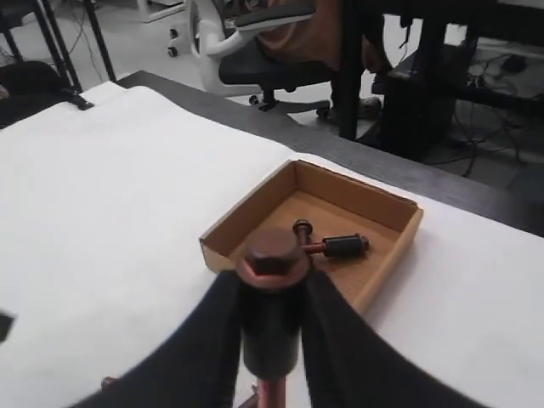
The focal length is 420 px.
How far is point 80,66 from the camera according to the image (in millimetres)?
2563

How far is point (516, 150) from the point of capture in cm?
174.1

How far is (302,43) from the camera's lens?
1468 millimetres

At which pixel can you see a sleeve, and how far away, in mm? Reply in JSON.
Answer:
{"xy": [269, 345], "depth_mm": 111}

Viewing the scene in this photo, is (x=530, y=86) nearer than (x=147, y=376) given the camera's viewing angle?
No

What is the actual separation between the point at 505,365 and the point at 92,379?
0.321 m

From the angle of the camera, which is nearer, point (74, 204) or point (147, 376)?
point (147, 376)

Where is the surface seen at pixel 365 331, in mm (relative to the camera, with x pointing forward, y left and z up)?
(84, -19, -29)

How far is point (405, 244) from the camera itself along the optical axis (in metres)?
0.385

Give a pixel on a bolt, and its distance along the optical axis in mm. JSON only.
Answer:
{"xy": [272, 254], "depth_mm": 103}

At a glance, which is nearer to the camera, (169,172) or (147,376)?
(147,376)

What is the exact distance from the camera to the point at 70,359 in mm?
346

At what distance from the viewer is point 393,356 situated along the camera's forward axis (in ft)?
0.248

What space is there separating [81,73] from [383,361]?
274.8 cm

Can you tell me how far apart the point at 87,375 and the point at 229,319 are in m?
0.305

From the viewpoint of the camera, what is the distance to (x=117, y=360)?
1.123 feet

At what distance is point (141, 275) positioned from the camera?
0.410 metres

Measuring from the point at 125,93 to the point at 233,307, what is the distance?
2.245 ft

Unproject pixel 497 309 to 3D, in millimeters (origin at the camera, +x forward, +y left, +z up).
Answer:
(360, -194, -106)
